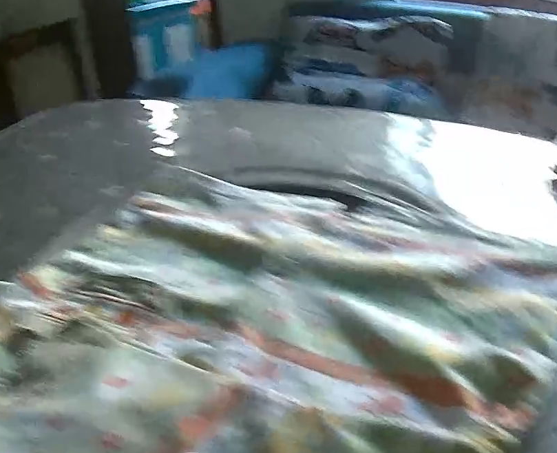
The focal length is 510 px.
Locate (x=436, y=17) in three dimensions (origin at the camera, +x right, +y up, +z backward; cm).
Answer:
(55.9, 78.4, -169.9)

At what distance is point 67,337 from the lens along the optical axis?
251mm

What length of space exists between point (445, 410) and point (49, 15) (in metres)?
2.985

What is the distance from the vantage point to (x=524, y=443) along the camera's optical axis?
0.189 meters

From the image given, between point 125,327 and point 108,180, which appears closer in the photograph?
point 125,327

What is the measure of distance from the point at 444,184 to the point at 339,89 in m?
1.342

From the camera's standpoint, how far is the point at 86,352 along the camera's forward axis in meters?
0.233

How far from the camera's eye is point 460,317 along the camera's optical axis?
0.263m

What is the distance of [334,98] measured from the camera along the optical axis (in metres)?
1.684

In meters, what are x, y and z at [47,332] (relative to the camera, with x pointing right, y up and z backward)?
(-0.131, -0.055, -0.264)

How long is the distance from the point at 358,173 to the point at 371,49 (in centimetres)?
144.5

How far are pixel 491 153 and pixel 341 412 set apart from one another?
0.364m

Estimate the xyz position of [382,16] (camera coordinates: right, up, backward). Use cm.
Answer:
(38.6, 81.1, -180.9)

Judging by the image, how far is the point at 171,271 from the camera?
0.325m

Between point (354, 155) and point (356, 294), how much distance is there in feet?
0.735

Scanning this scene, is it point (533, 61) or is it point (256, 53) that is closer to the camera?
point (533, 61)

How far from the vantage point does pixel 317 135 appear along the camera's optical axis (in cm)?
54.1

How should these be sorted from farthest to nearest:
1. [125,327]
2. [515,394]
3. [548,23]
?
[548,23] → [125,327] → [515,394]

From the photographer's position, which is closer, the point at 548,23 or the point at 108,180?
the point at 108,180

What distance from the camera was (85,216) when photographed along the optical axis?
421 mm

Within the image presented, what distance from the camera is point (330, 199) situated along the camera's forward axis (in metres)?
0.406

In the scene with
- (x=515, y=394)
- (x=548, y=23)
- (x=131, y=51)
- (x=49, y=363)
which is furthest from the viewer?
(x=131, y=51)

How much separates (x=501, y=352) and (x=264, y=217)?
7.99 inches
